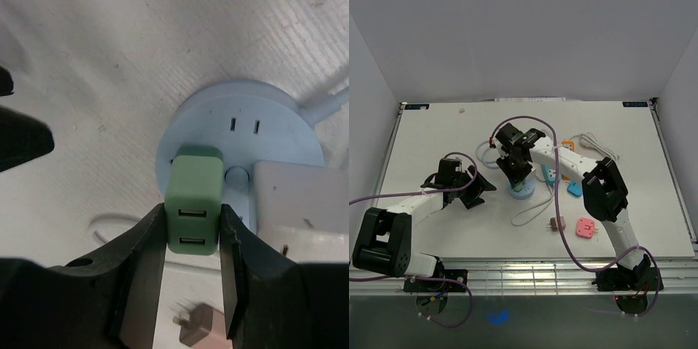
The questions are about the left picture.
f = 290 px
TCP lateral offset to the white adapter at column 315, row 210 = Right 6 centimetres
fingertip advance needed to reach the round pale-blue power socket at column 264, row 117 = 4 centimetres
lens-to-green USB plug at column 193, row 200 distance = 13 centimetres
